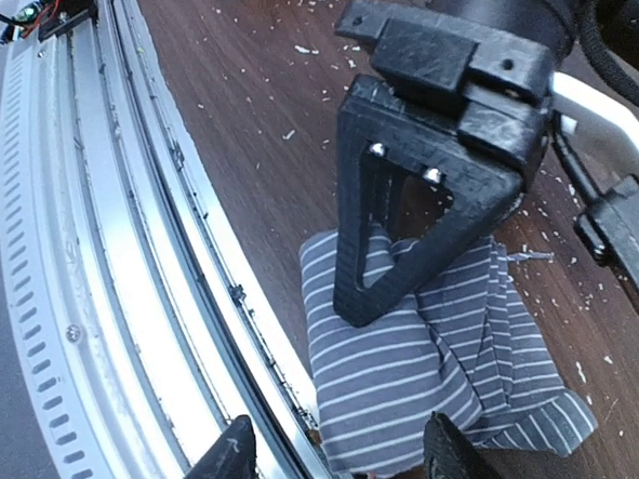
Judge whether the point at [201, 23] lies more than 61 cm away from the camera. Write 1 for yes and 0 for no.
0
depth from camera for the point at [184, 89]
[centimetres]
About 22.3 cm
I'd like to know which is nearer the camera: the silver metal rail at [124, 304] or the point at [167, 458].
The point at [167, 458]
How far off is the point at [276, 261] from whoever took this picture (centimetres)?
About 18.1 cm
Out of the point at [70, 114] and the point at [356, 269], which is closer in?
The point at [356, 269]
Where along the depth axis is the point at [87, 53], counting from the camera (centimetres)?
About 25.0 cm
